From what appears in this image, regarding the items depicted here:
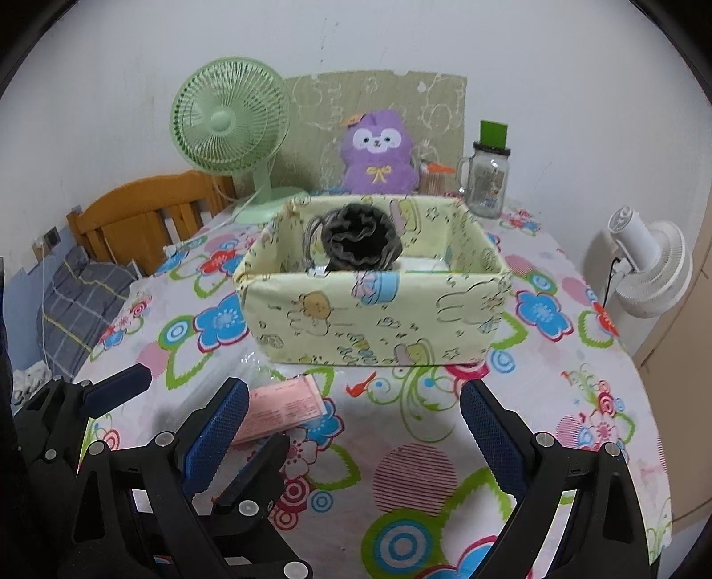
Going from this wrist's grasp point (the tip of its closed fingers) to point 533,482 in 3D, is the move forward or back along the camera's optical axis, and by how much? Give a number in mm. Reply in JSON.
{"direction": "back", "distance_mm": 81}

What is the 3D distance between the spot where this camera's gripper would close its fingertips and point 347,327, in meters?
0.069

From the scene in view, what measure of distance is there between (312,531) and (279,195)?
577mm

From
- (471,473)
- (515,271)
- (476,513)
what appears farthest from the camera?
(515,271)

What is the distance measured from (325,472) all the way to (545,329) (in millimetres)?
263

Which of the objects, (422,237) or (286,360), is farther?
(422,237)

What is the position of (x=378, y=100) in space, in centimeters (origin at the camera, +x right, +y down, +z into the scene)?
(5.1, -42.9, 45.8)

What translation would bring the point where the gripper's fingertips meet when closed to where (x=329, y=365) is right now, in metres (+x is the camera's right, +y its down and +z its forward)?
(-0.022, 0.017, 0.108)

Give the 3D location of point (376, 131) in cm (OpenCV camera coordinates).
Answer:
(4.3, -33.2, 44.7)

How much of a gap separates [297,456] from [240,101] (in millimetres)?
455

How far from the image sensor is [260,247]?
0.215 meters

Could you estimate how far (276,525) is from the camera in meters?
0.135

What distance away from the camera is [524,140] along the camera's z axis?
17.62 inches

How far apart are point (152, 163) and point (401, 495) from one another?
0.926m

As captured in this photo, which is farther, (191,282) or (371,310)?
(191,282)

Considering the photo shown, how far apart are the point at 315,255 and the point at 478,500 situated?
0.301 m

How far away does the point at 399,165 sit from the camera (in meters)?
0.450

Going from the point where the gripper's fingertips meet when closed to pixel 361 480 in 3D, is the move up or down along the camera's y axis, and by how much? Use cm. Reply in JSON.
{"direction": "down", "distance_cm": 8.4}

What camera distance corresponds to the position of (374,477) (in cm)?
16.2

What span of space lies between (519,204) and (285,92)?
544mm

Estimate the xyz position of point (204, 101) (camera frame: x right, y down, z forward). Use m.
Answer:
(-0.235, -0.320, 0.294)

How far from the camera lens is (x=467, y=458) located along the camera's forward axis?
0.542 ft

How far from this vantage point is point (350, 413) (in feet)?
0.667

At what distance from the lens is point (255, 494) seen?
0.072 metres

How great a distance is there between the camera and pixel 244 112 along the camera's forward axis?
31.7 cm

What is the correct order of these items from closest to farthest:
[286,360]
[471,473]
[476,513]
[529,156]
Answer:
[476,513]
[471,473]
[286,360]
[529,156]

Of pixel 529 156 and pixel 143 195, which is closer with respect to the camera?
pixel 529 156
